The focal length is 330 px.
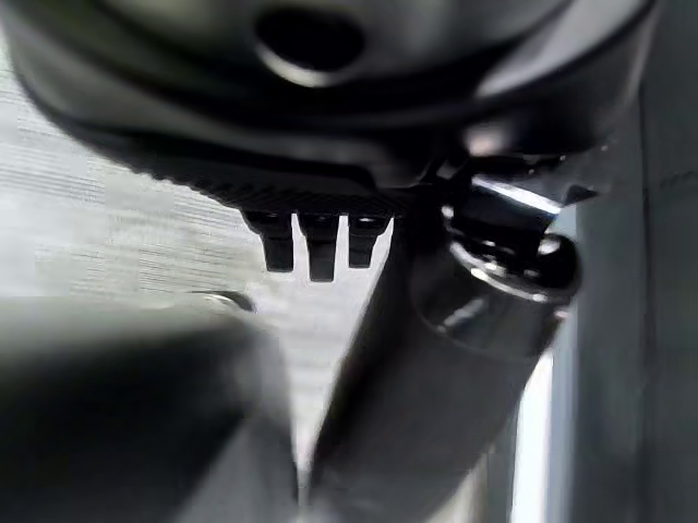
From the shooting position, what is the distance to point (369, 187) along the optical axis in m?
0.067

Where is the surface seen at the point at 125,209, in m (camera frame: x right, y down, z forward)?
(-0.381, -0.103, 0.527)

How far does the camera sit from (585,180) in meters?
0.062

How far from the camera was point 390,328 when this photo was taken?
7.4 centimetres

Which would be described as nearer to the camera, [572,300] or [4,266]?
[572,300]

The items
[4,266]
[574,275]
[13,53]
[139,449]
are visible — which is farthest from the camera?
[4,266]

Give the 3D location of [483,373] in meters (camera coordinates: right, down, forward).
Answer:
(0.024, 0.020, 0.068)

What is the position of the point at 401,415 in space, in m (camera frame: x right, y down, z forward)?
(0.009, 0.033, 0.078)

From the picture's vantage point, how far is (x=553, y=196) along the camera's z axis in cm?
6.2

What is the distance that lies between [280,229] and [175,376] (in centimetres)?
6.2

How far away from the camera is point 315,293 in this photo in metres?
0.610

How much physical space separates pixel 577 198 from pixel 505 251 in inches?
0.68

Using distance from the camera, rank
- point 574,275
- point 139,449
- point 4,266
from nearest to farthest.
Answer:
point 574,275 → point 139,449 → point 4,266

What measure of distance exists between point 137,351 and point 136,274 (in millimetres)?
546

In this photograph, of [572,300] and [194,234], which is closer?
[572,300]

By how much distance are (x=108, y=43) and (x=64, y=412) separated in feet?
0.216

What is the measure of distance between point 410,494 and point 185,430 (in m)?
0.065

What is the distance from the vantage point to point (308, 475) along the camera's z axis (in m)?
0.108

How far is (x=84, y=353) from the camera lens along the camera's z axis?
0.270ft

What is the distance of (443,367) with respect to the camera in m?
0.069

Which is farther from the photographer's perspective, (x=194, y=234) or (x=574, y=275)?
(x=194, y=234)

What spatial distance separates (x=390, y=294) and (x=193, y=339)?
0.238ft

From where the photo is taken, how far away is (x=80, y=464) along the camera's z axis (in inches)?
2.97
